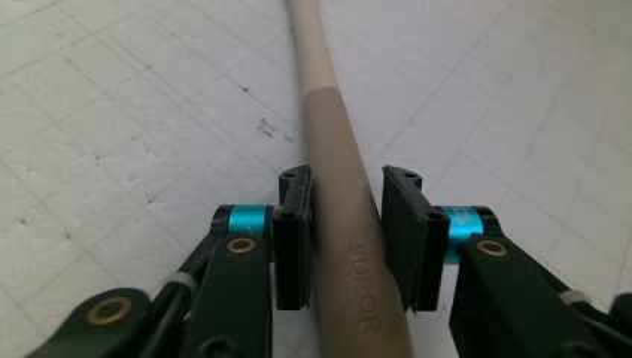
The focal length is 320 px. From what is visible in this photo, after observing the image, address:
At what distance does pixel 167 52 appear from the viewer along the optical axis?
137mm

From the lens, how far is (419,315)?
0.330ft

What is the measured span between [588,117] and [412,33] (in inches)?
3.69

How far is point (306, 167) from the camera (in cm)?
9.8

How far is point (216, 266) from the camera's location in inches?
2.45

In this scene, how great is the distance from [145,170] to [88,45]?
2.63 inches

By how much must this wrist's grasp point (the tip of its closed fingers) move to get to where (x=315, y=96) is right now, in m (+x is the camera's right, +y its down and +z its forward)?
(-0.010, -0.040, 0.013)

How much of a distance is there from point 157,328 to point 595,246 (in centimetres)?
15.0

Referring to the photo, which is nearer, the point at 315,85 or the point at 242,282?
the point at 242,282

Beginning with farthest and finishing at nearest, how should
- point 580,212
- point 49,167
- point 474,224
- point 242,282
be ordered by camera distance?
1. point 580,212
2. point 49,167
3. point 474,224
4. point 242,282

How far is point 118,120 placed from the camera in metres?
0.120

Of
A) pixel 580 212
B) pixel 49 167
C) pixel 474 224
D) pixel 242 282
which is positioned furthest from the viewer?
pixel 580 212

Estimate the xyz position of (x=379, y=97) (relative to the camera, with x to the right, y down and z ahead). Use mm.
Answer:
(28, -36, 142)

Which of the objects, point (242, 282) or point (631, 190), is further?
point (631, 190)

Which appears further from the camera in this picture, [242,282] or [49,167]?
[49,167]

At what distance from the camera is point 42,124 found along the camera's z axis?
11.5 cm

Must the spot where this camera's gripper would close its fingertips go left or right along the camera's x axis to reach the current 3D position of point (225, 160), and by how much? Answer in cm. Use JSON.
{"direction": "left", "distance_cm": 4.3}

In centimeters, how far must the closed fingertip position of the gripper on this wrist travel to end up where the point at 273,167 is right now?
2.8

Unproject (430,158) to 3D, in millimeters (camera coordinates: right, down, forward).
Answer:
(46, -8, 130)

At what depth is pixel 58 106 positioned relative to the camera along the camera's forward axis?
119 millimetres

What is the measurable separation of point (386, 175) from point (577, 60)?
159mm

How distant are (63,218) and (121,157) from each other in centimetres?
2.6

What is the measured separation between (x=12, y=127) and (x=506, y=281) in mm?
156

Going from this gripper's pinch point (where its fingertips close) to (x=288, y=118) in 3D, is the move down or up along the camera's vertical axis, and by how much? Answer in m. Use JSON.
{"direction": "up", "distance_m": 0.032}

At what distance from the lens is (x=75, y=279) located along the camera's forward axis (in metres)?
0.094

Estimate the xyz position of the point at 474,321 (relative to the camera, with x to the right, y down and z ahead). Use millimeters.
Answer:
(32, 28, 64)

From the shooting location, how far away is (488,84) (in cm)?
15.5
